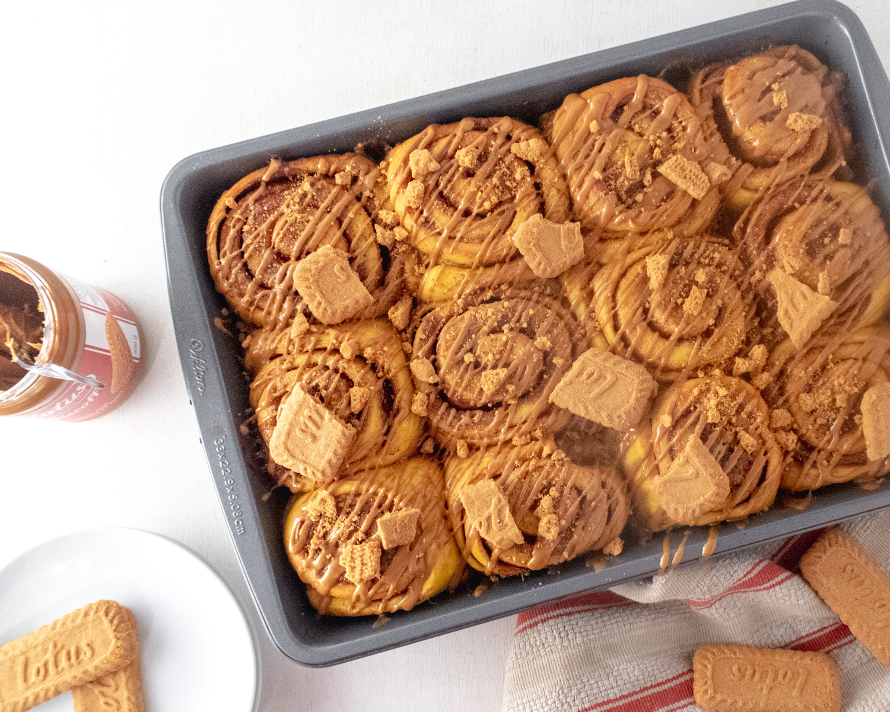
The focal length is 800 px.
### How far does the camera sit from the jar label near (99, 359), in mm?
380 mm.

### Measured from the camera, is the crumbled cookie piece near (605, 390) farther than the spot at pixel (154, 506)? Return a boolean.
False

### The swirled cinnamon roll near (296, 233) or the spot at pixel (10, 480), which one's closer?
The swirled cinnamon roll near (296, 233).

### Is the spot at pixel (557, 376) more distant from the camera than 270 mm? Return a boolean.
True

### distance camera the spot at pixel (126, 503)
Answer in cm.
43.7 cm.

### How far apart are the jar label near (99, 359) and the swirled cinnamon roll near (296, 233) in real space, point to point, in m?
0.113 m.

